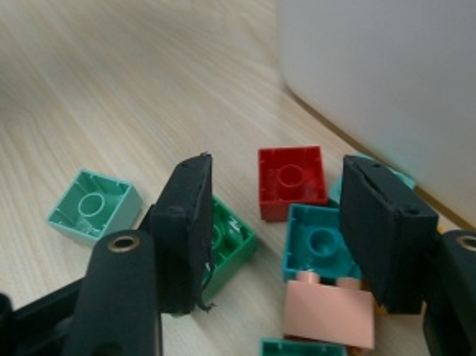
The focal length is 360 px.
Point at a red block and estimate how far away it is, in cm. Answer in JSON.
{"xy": [292, 179], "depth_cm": 17.7}
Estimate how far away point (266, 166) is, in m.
0.181
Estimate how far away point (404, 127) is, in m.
0.155
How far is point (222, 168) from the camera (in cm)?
20.5
